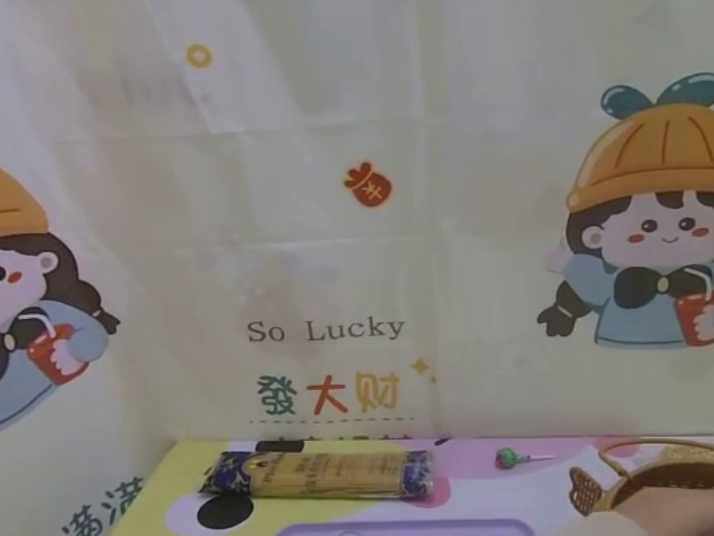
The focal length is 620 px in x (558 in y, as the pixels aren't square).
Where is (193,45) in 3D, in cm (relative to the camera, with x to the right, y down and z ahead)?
(-17.7, -27.1, 73.1)

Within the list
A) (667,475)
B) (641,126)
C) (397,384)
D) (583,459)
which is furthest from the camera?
(397,384)

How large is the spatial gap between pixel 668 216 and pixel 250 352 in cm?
57.8

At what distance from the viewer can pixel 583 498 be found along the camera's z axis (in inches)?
23.85

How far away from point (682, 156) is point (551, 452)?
0.447 m

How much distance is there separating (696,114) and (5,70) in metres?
0.748

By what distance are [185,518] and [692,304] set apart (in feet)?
2.290

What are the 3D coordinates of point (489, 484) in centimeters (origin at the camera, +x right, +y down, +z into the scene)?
(16.6, 30.3, 74.7)

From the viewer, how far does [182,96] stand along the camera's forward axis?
0.751m

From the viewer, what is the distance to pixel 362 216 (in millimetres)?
790

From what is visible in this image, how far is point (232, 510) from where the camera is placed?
2.551 ft

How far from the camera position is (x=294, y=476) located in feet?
2.562

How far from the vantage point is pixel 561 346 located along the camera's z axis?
2.595ft

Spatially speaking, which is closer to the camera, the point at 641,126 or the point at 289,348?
the point at 641,126

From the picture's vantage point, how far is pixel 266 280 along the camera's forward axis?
833 millimetres

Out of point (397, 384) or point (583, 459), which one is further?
point (397, 384)

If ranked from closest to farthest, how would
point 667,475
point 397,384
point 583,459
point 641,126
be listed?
point 667,475, point 641,126, point 583,459, point 397,384

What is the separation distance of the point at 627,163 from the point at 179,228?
552mm

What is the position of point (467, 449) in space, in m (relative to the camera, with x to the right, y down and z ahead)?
(0.151, 0.276, 0.819)

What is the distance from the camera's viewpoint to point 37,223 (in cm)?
78.6

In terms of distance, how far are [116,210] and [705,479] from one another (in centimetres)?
73.9

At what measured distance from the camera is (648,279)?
0.739 metres
